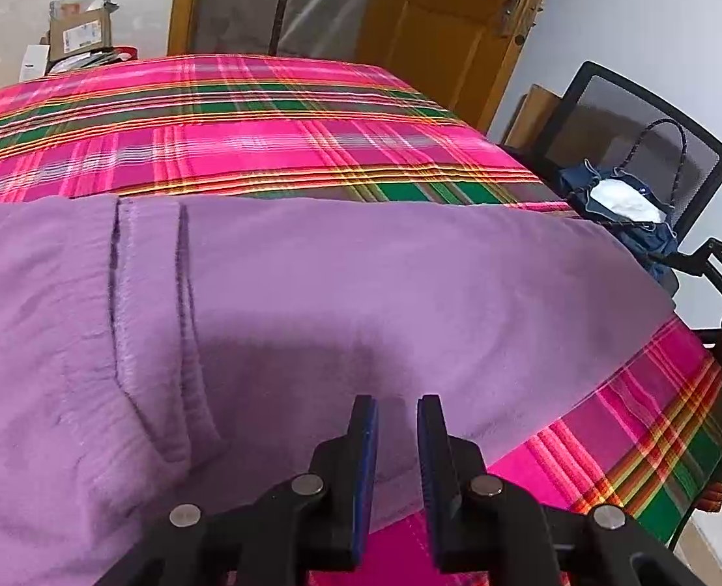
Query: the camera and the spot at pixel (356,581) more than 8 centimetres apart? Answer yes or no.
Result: Yes.
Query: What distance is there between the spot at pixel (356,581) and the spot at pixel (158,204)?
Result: 19.1 centimetres.
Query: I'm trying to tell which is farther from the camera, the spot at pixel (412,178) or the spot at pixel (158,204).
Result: The spot at pixel (412,178).
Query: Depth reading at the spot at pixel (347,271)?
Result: 20.5 centimetres.
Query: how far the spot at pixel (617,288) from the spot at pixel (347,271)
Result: 21.8 centimetres.
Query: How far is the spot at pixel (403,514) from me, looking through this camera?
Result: 13.2 centimetres.
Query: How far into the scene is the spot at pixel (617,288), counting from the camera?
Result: 26.8 centimetres.
